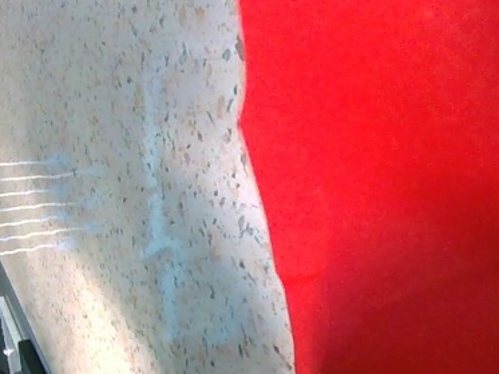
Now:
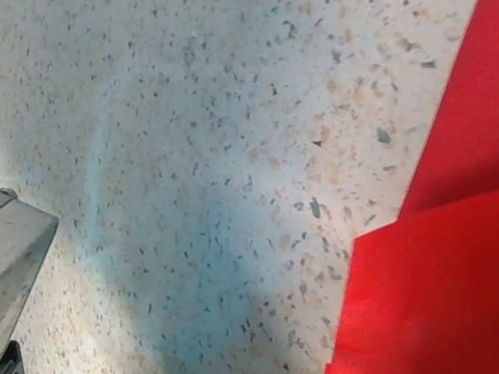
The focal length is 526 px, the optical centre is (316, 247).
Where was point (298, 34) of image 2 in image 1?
out of view
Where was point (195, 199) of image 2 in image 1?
[147, 97]
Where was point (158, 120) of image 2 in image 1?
[110, 22]
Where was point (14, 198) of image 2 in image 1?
moved
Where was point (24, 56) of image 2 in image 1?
[21, 15]
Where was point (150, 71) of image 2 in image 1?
out of view
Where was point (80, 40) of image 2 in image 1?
out of view
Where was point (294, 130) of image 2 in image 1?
out of view
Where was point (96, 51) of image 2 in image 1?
out of view
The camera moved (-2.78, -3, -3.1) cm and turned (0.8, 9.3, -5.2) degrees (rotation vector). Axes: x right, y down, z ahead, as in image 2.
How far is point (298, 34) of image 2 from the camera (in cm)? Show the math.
Same point in image 1: out of view, so can't triangulate
Estimated depth ≈ 13.0 cm
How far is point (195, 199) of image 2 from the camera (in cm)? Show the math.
Same point in image 1: (147, 97)
Lens distortion: small
Corrected for the turn = (147, 97) rotated by (-0.8, -9.3, 5.2) degrees = (63, 76)
Disparity in x = 63 − 195 = -132 px
Pixels from centre = 63 − 316 = -253 px
Depth = (focal length × move right − pixels from centre × move ahead) / disparity = (526 × (-2.78) − (-253) × (-3.1)) / (-132) = (-1462.28 − 784.3) / (-132) = -2246.58 / (-132) = 17.0 cm
